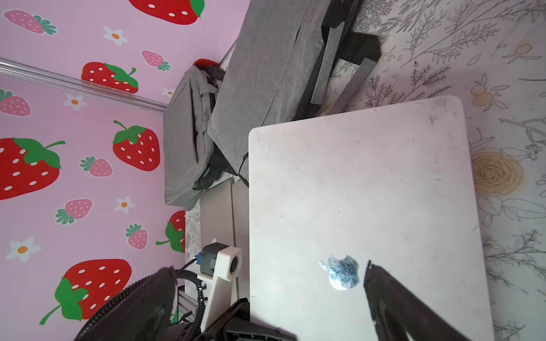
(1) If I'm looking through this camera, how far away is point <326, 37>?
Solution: 10.7 in or so.
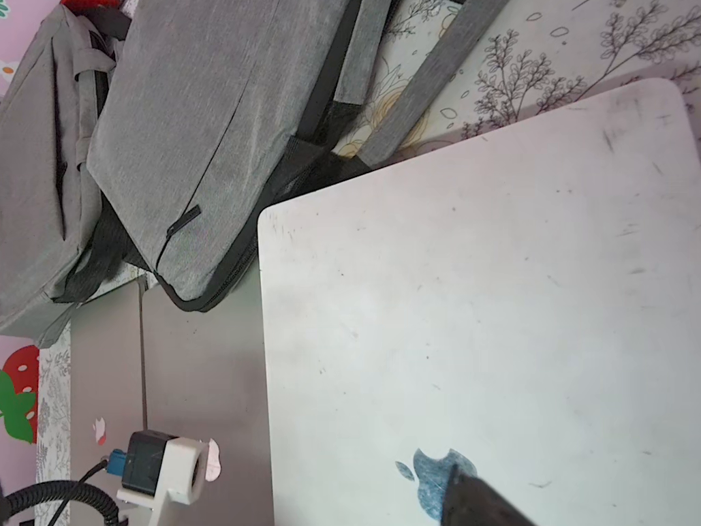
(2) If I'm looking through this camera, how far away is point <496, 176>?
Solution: 9.7 in or so.
